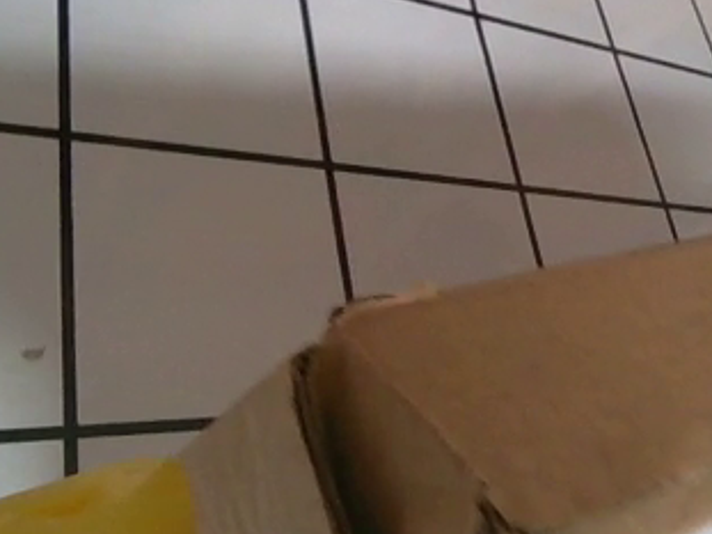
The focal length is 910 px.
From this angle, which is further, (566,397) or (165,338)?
(165,338)

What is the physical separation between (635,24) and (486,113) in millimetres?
162

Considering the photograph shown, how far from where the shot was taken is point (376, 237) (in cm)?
36.3

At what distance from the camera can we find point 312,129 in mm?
369

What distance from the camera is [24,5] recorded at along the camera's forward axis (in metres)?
0.329

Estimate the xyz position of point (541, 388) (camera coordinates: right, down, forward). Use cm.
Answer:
(2.8, 1.8, 13.7)

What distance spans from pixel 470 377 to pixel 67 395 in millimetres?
181

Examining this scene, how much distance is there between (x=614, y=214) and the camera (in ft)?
1.445

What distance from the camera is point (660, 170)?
474 mm

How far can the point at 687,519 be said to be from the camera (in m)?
0.142

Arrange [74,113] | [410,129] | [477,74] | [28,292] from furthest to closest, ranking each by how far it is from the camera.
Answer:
[477,74]
[410,129]
[74,113]
[28,292]

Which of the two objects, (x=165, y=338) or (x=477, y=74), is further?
(x=477, y=74)

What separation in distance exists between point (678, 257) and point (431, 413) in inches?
3.29

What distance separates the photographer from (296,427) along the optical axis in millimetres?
140

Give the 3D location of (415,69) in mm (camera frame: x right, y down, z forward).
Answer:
(28, -91, 413)

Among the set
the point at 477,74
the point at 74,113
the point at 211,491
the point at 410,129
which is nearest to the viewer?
the point at 211,491

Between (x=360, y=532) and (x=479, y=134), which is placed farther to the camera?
(x=479, y=134)

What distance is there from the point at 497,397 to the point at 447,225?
0.831 ft

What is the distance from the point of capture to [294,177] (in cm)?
35.5

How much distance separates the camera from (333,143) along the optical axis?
371mm

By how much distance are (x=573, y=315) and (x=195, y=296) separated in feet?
0.604

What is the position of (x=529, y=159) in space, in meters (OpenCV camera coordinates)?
(0.084, -0.051, 0.426)

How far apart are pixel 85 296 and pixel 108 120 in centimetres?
6.7
